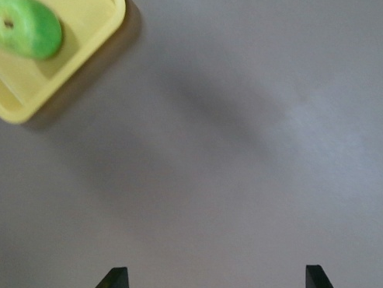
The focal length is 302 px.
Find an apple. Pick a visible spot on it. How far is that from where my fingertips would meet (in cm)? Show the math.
Where the fingertips would meet: pixel (217, 271), depth ≈ 16.4 cm
Apple: pixel (23, 26), depth ≈ 37.8 cm
Forward = object depth − fingertip depth = 37.8 − 16.4 = 21.4 cm
Right of the fingertips ≈ -26.0 cm
Down from the fingertips ≈ -23.0 cm
Straight-line distance = √(forward² + right² + down²) = √(21.4² + (-26.0)² + (-23.0)²) = 40.8 cm
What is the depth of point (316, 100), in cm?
41.1
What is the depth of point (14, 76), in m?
0.463
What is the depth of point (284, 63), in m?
0.409
